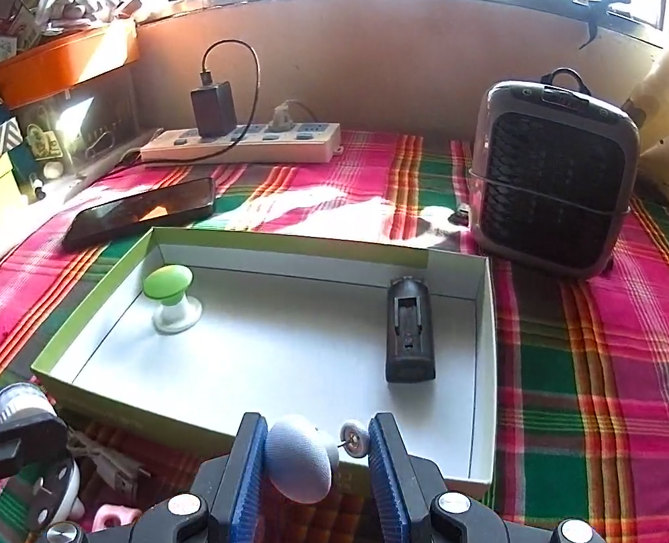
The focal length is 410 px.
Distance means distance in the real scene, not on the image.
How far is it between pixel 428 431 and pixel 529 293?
0.449ft

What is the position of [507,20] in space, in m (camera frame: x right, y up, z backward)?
(0.219, 0.323, -0.420)

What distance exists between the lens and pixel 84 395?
6.90 inches

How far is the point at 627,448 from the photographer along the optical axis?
16.8 centimetres

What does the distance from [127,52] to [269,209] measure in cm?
42.3

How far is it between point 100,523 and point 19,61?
61.1cm

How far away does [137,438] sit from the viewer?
18.9 centimetres

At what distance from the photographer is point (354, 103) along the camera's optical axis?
0.555 meters

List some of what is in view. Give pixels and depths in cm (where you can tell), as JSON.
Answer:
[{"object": "box", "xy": [481, 409]}, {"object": "blue knob", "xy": [300, 459], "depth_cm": 9.6}]

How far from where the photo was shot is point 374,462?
99mm

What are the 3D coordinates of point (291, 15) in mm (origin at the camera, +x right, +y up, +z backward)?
(-55, 365, -504)

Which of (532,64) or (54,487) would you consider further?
(532,64)

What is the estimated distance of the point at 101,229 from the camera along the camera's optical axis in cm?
34.9

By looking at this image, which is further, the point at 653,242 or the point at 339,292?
the point at 653,242

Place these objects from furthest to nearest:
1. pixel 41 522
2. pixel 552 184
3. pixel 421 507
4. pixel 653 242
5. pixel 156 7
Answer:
1. pixel 156 7
2. pixel 653 242
3. pixel 552 184
4. pixel 41 522
5. pixel 421 507

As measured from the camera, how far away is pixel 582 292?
0.878ft

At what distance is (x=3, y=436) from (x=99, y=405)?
3.13 inches

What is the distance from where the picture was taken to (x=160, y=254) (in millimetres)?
303
